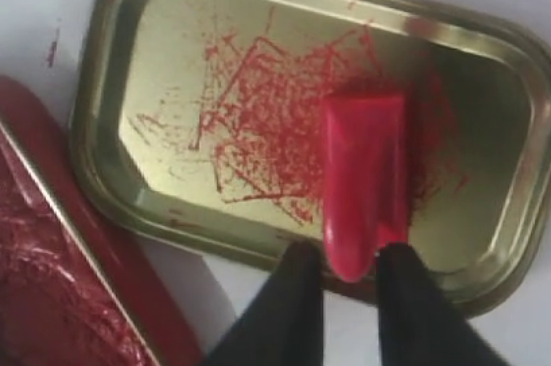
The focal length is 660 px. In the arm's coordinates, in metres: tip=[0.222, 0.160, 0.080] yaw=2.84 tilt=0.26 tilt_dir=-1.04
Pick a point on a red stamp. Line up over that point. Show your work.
Red stamp: at (367, 171)
Where the gripper would land: (371, 266)
Offset right in the picture ≈ -0.004 m
Offset up in the picture ≈ 0.019 m
Picture right, in the arm's axes = (cos(yaw), sin(yaw)) = (cos(2.84), sin(2.84)) = (-0.955, 0.297)
Picture up, in the arm's axes = (-sin(yaw), cos(yaw)) = (-0.297, -0.955)
Move = offset right × picture right + offset up × picture up = -0.004 × (-0.955, 0.297) + 0.019 × (-0.297, -0.955) = (-0.002, -0.019) m
Goal = tip + move = (0.222, 0.160) + (-0.002, -0.019) = (0.220, 0.141) m
Length of the move = √((-0.002)² + (-0.019)²) = 0.019 m
Lined up to begin with (within 0.02 m)? 0.019 < 0.02, so yes
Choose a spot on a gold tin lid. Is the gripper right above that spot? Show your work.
Gold tin lid: at (169, 35)
Where the gripper would land: (371, 266)
Offset right in the picture ≈ -0.067 m
Offset up in the picture ≈ 0.048 m
Picture right, in the arm's axes = (cos(yaw), sin(yaw)) = (cos(2.84), sin(2.84)) = (-0.955, 0.297)
Picture up, in the arm's axes = (-sin(yaw), cos(yaw)) = (-0.297, -0.955)
Move = offset right × picture right + offset up × picture up = -0.067 × (-0.955, 0.297) + 0.048 × (-0.297, -0.955) = (0.050, -0.066) m
Goal = tip + move = (0.222, 0.160) + (0.050, -0.066) = (0.272, 0.094) m
Length of the move = √(0.050² + (-0.066)²) = 0.083 m
Lined up (within 0.02 m)? 0.083 ≥ 0.02, so no
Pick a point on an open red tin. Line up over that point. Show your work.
Open red tin: at (148, 300)
Where the gripper would land: (371, 266)
Offset right in the picture ≈ -0.072 m
Offset up in the picture ≈ -0.031 m
Picture right, in the arm's axes = (cos(yaw), sin(yaw)) = (cos(2.84), sin(2.84)) = (-0.955, 0.297)
Picture up, in the arm's axes = (-sin(yaw), cos(yaw)) = (-0.297, -0.955)
Move = offset right × picture right + offset up × picture up = -0.072 × (-0.955, 0.297) + (-0.031) × (-0.297, -0.955) = (0.078, 0.008) m
Goal = tip + move = (0.222, 0.160) + (0.078, 0.008) = (0.300, 0.168) m
Length of the move = √(0.078² + 0.008²) = 0.078 m
Lined up to begin with (within 0.02 m)? 0.078 ≥ 0.02, so no
